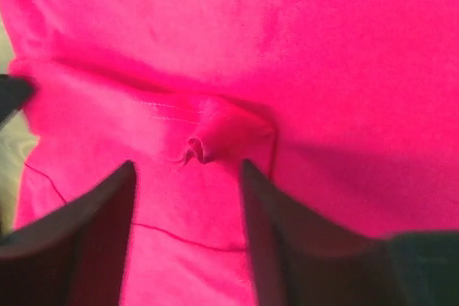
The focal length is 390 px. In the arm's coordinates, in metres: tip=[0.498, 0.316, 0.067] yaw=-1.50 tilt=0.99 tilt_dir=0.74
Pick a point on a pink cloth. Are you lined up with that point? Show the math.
Pink cloth: at (359, 85)
Going straight down, the gripper lands at: (228, 156)
Offset right in the picture ≈ 0.051 m
Offset up in the picture ≈ 0.032 m
Picture right, in the arm's axes = (cos(yaw), sin(yaw)) = (cos(-1.50), sin(-1.50)) = (0.071, -0.997)
Picture up, in the arm's axes = (-sin(yaw), cos(yaw)) = (0.997, 0.071)
Move = offset right × picture right + offset up × picture up = 0.051 × (0.071, -0.997) + 0.032 × (0.997, 0.071) = (0.036, -0.049) m
New position = tip + move = (0.498, 0.316) + (0.036, -0.049) = (0.534, 0.267) m
Distance to move = √(0.036² + (-0.049)²) = 0.061 m
Lined up (within 0.02 m)? 0.061 ≥ 0.02, so no
